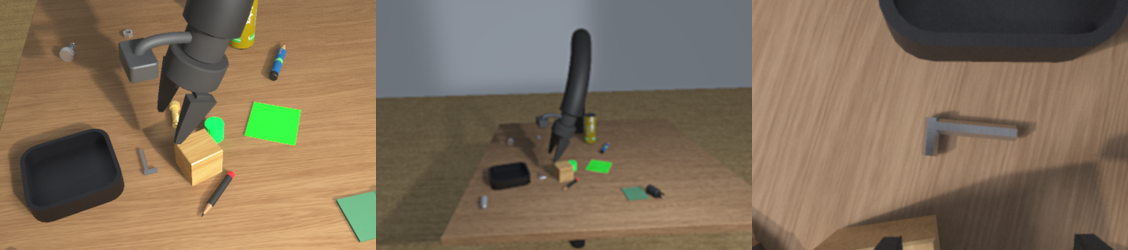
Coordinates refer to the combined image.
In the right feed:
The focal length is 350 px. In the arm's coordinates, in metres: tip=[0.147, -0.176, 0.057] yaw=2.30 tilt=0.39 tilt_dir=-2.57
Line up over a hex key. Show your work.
Hex key: pixel (962, 130)
Where the gripper would land: (971, 212)
Error right in the picture ≈ -0.005 m
Error up in the picture ≈ 0.044 m
Picture right, in the arm's axes = (cos(yaw), sin(yaw)) = (cos(2.30), sin(2.30)) = (-0.666, 0.746)
Picture up, in the arm's axes = (-sin(yaw), cos(yaw)) = (-0.746, -0.666)
Move = error right × picture right + error up × picture up = -0.005 × (-0.666, 0.746) + 0.044 × (-0.746, -0.666) = (-0.029, -0.033) m
New position = tip + move = (0.147, -0.176) + (-0.029, -0.033) = (0.118, -0.209) m
Length of the move = √((-0.029)² + (-0.033)²) = 0.044 m
Lined up before the move (within 0.02 m)? 0.044 ≥ 0.02, so no
